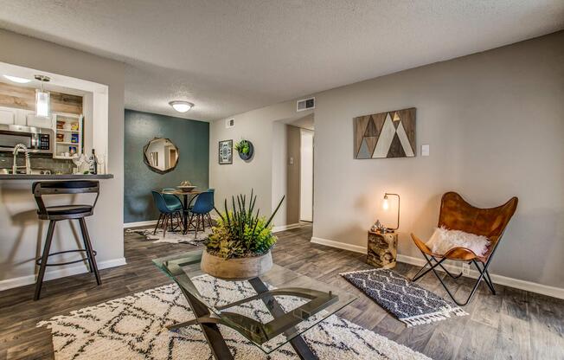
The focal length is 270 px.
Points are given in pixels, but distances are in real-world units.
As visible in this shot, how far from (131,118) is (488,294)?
247 inches

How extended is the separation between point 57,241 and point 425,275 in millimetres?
3892

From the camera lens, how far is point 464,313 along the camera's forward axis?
2115 mm

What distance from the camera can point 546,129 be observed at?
250 centimetres

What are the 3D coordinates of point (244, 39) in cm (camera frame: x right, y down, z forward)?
(-37, -138, 263)

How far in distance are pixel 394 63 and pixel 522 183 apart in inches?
71.4

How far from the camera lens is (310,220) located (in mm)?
6469

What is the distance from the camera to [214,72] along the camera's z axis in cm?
349

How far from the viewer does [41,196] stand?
2611mm

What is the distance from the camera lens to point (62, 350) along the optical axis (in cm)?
161

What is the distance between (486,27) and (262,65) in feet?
7.32

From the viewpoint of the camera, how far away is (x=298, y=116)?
4.79 metres

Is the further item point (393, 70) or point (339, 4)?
point (393, 70)

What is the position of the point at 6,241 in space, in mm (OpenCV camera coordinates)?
(-2579, 579, 2516)

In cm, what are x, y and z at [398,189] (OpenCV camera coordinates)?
(149, 12, 345)

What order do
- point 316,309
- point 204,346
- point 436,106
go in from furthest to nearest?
1. point 436,106
2. point 204,346
3. point 316,309

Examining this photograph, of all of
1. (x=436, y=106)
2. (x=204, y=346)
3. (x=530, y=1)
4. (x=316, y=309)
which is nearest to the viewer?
(x=316, y=309)

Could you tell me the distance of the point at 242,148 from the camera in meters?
5.61

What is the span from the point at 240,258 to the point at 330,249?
2.67 metres

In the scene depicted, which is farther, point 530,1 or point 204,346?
point 530,1

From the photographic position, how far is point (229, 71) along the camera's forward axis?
11.3ft

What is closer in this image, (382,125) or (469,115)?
(469,115)

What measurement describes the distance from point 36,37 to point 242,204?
2.79 m
